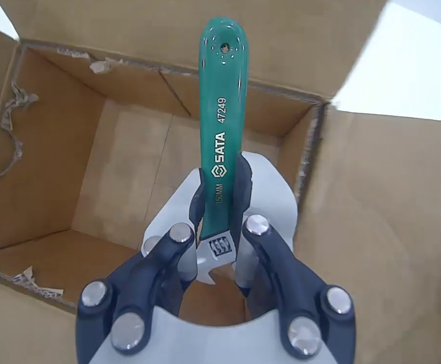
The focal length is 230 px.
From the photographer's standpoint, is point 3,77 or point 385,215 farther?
point 3,77

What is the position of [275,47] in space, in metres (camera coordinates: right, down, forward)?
(0.041, -0.102, 0.171)

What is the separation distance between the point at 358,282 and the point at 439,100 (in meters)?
0.336

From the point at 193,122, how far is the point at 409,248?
0.987 feet

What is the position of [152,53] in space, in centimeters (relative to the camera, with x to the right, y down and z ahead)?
(-6.5, -12.0, 21.3)

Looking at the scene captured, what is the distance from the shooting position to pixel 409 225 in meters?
0.161

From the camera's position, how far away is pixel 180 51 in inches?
7.96

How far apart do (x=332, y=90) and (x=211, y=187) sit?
13.6 centimetres

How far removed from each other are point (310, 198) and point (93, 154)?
1.119ft

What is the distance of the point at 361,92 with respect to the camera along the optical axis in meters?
0.332

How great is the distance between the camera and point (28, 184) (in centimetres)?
28.2

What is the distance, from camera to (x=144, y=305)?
0.212ft

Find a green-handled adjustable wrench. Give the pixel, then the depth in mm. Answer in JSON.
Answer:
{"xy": [221, 120], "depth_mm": 111}

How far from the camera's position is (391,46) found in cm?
32.5

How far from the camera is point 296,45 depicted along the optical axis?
0.164 meters

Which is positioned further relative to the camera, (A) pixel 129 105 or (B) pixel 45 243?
(A) pixel 129 105

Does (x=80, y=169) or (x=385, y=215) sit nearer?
(x=385, y=215)

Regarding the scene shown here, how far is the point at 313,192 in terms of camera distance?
183mm
